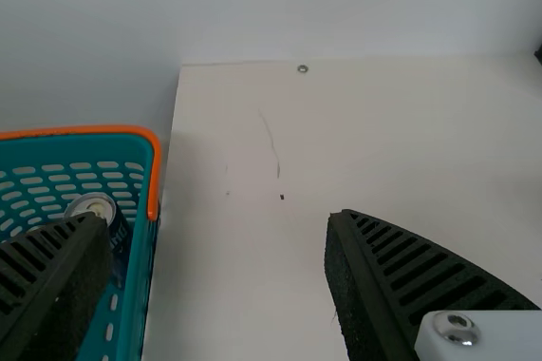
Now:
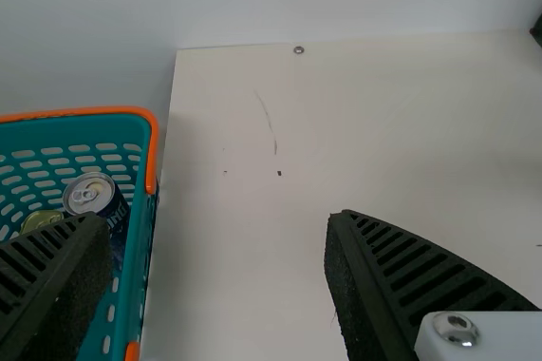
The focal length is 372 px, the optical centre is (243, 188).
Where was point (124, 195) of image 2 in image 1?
[126, 213]
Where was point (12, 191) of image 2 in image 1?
[12, 206]
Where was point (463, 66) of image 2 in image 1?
[467, 89]
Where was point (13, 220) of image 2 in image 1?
[12, 235]
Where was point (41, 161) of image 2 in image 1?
[41, 178]
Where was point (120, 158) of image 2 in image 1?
[121, 175]
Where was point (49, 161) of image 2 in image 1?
[50, 178]
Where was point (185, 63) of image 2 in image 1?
[188, 79]
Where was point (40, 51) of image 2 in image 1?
[43, 65]
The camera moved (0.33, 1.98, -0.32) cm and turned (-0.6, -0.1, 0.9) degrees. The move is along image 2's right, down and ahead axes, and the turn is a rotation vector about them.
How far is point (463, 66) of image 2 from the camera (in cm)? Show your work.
In image 1: (467, 89)
Lens distortion: small
With the camera's turn undone = (467, 89) rotated by (0.6, 0.1, -0.9) degrees = (467, 81)
Parallax in y = 81 - 66 = 15 px
Pixels from centre = 81 - 188 = -107 px
Depth = (focal length * move down - pixels from centre * move ahead) / parallax = (372 * 1.98 - (-107) * (-0.32)) / 15 = (736.56 - 34.24) / 15 = 702.32 / 15 = 46.8 cm
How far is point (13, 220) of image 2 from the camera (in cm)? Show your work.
In image 1: (12, 235)
Lens distortion: small
With the camera's turn undone = (12, 235) rotated by (0.6, 0.1, -0.9) degrees = (14, 235)
Parallax in y = 235 - 220 = 15 px
Pixels from centre = 235 - 188 = 47 px
Depth = (focal length * move down - pixels from centre * move ahead) / parallax = (372 * 1.98 - 47 * (-0.32)) / 15 = (736.56 - (-15.04)) / 15 = 751.6 / 15 = 50.1 cm
